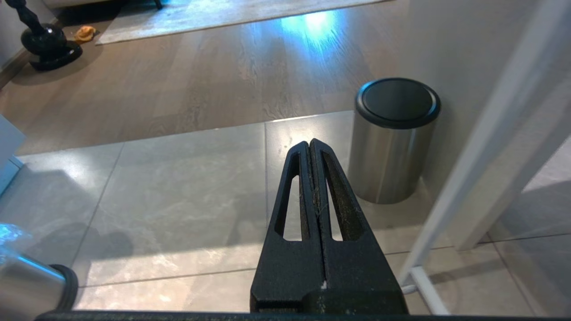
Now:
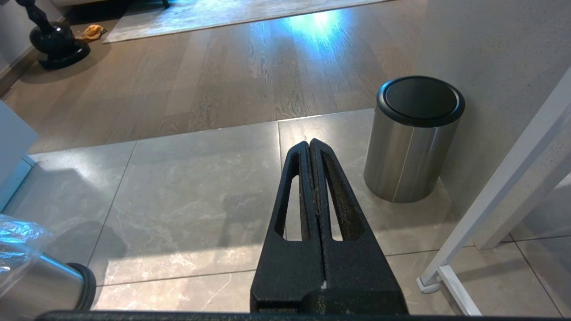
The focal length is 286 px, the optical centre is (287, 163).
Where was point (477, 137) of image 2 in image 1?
[454, 139]
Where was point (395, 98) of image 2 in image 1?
[373, 100]
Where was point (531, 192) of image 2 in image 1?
[503, 193]
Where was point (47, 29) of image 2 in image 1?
[38, 31]
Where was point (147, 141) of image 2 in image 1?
[135, 143]
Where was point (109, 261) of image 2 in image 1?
[93, 262]
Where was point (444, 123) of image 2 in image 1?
[420, 124]
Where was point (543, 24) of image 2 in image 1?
[508, 28]
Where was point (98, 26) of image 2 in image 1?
[90, 28]
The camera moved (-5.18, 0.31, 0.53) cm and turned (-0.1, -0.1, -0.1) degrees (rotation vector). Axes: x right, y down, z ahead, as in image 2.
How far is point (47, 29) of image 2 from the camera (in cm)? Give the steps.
In image 1: (38, 31)
Lens distortion: small
Corrected for the turn = (38, 31) rotated by (0.1, 0.1, 0.1) degrees = (39, 30)
Disparity in x = 39 - 47 = -8 px, too small to triangulate
Depth ≈ 165.4 cm
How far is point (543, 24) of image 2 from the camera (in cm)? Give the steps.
In image 1: (508, 28)
Lens distortion: small
Corrected for the turn = (508, 28) rotated by (0.1, 0.1, 0.1) degrees = (509, 28)
Disparity in x = 509 - 543 = -34 px
Pixels from centre = 509 - 287 = 222 px
Depth = (focal length · move right - pixels from centre · move ahead) / disparity = (286 · (-5.18) - 222 · 0.53) / (-34) = (-1481.48 - 117.66) / (-34) = -1599.14 / (-34) = 47.0 cm
